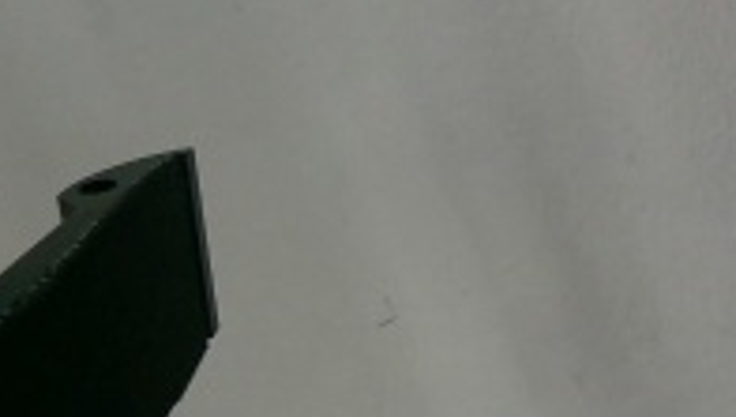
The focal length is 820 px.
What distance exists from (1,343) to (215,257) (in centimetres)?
15.4

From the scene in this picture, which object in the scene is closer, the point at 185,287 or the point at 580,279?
the point at 185,287

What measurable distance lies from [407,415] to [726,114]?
11.5 centimetres

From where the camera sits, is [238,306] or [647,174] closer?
[647,174]

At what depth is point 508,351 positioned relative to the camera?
21.5cm

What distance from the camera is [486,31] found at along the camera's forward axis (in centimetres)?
20.3

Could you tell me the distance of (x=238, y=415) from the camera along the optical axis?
0.228 meters

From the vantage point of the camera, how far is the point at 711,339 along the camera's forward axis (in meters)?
0.206

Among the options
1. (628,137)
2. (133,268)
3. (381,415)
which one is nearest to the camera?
(133,268)

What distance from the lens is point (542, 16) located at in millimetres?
201

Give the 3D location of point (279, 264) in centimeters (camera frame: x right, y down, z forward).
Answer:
(-2.2, 1.4, 22.1)

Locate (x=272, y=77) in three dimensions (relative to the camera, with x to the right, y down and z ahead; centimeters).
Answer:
(-2.4, -3.4, 21.4)

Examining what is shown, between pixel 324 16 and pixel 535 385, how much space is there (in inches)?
4.34

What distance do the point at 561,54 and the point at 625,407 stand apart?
0.310 ft

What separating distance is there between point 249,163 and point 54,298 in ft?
0.472

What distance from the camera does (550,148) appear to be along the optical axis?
0.205m

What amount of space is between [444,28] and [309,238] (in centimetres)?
6.5

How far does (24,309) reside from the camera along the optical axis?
0.234 ft

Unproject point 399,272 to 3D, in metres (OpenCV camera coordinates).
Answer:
(0.009, 0.016, 0.216)

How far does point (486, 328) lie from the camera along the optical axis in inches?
8.46

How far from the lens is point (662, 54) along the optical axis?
0.197 meters

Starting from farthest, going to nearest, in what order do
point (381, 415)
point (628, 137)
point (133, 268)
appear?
point (381, 415), point (628, 137), point (133, 268)

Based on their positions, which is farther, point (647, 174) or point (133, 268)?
point (647, 174)
